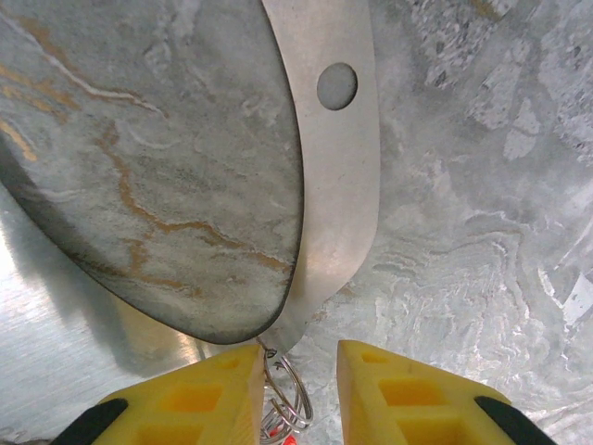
Report the depth value at the spot at (551, 362). Give it in m. Number only.
Answer: 0.190
The spot at (181, 122) or the spot at (550, 350): which one is farther away from the camera?
Answer: spot at (550, 350)
How far from the camera would you say the spot at (465, 45) is? Give it in m. Number only.
Answer: 0.078
Give the depth of the spot at (515, 86) relative to the camera. Give it in m. Number only.
Answer: 0.088
If I'm looking through this camera, how far away is the spot at (338, 199)? Give it in m. Number only.
Answer: 0.088
